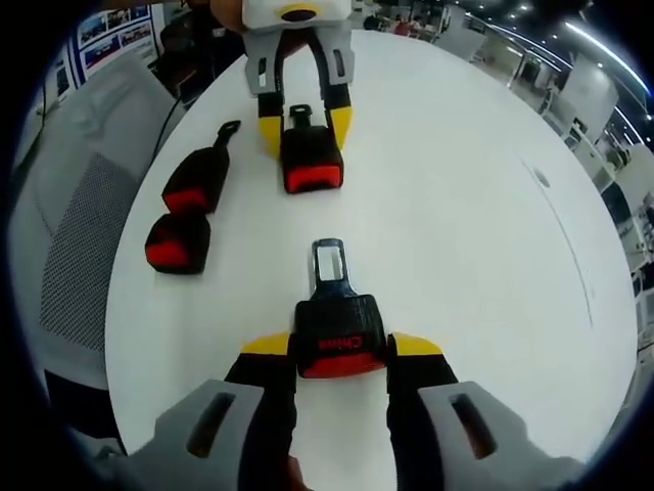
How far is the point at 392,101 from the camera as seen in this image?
11.21 inches

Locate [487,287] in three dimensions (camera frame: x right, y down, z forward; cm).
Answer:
(13.8, 3.7, 15.6)

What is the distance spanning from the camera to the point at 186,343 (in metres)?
0.12

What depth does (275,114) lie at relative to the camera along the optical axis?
0.521 ft

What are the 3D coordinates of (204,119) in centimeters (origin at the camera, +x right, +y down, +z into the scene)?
(-21.1, -20.8, 26.5)

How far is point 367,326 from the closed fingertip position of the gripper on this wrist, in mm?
24

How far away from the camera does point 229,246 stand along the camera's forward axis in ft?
0.53

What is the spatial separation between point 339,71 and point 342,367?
224mm

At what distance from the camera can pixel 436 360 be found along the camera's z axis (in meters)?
0.07

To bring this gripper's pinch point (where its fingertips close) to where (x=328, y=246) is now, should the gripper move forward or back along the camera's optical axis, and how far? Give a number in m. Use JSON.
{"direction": "forward", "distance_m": 0.032}

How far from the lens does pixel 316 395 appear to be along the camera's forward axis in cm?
11.4

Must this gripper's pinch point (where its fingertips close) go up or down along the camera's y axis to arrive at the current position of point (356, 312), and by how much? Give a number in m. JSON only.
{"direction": "up", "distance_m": 0.023}

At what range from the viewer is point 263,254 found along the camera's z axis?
161 millimetres

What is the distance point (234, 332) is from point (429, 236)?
17.4 cm

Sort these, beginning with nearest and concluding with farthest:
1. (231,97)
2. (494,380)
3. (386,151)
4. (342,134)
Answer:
(494,380)
(342,134)
(386,151)
(231,97)

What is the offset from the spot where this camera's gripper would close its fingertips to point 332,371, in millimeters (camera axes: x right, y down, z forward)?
(-4, 7, -20)

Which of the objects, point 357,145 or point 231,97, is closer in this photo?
point 357,145

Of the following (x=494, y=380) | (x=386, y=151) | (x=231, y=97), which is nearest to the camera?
(x=494, y=380)

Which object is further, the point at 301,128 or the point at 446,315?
the point at 301,128

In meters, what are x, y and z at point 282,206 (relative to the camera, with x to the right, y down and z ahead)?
(-0.044, -0.035, 0.184)

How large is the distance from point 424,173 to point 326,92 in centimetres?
13.4

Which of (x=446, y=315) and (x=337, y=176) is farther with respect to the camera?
(x=337, y=176)

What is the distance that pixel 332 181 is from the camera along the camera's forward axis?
180 mm

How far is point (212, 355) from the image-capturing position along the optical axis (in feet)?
0.39

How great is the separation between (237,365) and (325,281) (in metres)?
0.08

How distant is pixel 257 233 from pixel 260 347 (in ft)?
0.34

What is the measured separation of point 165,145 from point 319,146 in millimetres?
266
